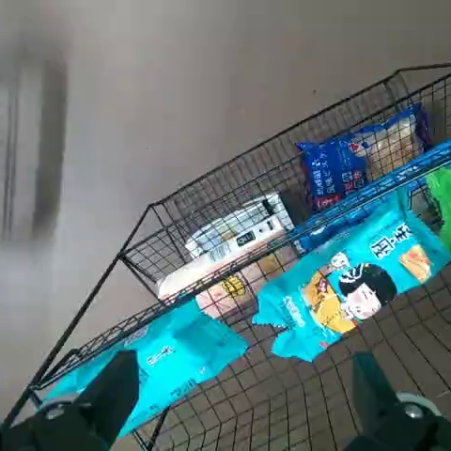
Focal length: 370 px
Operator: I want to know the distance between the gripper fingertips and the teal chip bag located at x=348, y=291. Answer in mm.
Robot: 72
